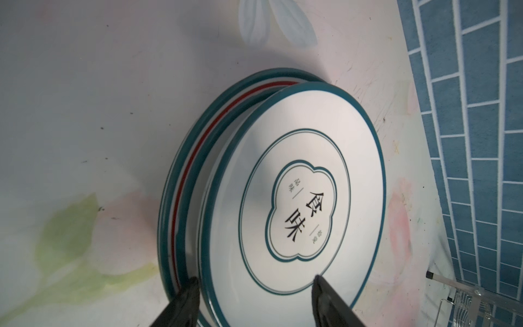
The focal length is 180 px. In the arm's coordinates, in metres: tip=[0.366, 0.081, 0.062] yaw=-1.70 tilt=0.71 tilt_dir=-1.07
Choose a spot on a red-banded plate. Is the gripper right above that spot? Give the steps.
Red-banded plate: at (195, 158)
Spot straight below the gripper: (236, 261)
Gap right in the picture ~ -0.022 m
Gap up in the picture ~ 0.059 m
Picture right, in the arm's axes = (cos(yaw), sin(yaw)) = (cos(-1.70), sin(-1.70)) = (-0.129, -0.992)
Picture up, in the arm's axes = (-sin(yaw), cos(yaw)) = (0.992, -0.129)
Move = gap right * picture right + gap up * picture up = -0.022 * (-0.129, -0.992) + 0.059 * (0.992, -0.129) = (0.061, 0.014) m
New position = tip + move = (0.366, 0.081) + (0.061, 0.014) = (0.427, 0.095) m
Distance to move = sqrt(0.061**2 + 0.014**2) = 0.063 m
Lined up (within 0.02 m)? 0.063 >= 0.02, so no
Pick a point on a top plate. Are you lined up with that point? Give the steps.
Top plate: at (297, 198)
Spot straight below the gripper: (236, 261)
Gap right in the picture ~ 0.059 m
Gap up in the picture ~ 0.029 m
Picture right, in the arm's axes = (cos(yaw), sin(yaw)) = (cos(-1.70), sin(-1.70)) = (-0.129, -0.992)
Picture up, in the arm's axes = (-sin(yaw), cos(yaw)) = (0.992, -0.129)
Move = gap right * picture right + gap up * picture up = 0.059 * (-0.129, -0.992) + 0.029 * (0.992, -0.129) = (0.021, -0.062) m
New position = tip + move = (0.366, 0.081) + (0.021, -0.062) = (0.387, 0.019) m
Distance to move = sqrt(0.021**2 + (-0.062)**2) = 0.065 m
Lined up (within 0.02 m)? 0.065 >= 0.02, so no
